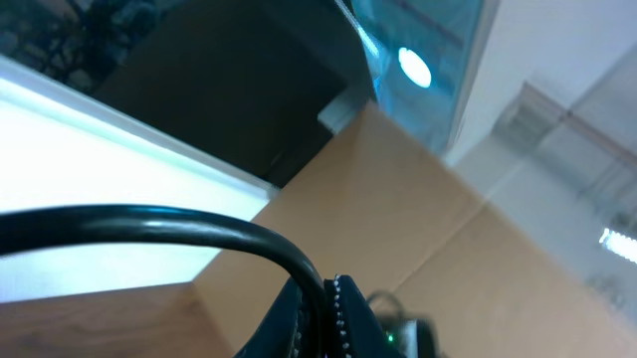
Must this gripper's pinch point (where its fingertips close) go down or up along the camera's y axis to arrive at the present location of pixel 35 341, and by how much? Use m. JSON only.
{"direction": "down", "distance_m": 0.234}

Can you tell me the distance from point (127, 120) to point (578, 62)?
2.643 meters

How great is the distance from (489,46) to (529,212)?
229.0 cm

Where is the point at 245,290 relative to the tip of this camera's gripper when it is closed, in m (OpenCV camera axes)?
(-0.215, 0.285, 0.827)

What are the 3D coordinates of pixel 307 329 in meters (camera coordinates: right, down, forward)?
(-0.003, 0.037, 0.080)

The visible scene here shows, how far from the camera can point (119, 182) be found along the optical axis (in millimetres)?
525

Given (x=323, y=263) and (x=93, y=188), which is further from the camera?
(x=323, y=263)

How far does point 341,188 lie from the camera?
89.3cm

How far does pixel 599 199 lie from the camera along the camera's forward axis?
274.6cm

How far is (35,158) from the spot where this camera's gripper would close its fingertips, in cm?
47.8

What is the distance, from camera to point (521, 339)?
0.710 m

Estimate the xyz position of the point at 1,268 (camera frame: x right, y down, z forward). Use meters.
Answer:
(-0.485, 0.136, 0.487)

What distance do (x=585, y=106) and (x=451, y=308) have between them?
2474 mm

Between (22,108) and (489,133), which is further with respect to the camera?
(489,133)

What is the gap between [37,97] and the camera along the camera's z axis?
1.206ft

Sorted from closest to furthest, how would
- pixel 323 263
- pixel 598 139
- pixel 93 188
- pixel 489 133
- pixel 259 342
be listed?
1. pixel 259 342
2. pixel 93 188
3. pixel 323 263
4. pixel 598 139
5. pixel 489 133

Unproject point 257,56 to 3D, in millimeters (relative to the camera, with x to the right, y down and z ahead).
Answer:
(-190, -370, 967)

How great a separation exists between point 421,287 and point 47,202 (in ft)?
2.471

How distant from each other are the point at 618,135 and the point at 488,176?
101.6 cm

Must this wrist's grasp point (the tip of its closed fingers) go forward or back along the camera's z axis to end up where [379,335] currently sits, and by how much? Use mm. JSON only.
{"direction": "back", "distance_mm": 34}

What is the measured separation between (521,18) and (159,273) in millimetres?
1575

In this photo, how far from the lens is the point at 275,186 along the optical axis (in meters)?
0.926

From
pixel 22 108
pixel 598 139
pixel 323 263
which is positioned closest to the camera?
pixel 22 108

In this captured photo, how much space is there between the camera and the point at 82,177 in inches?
18.52

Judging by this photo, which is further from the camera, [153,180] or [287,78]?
[287,78]

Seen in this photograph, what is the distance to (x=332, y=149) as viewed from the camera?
3.039 feet

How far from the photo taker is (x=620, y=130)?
7.613ft
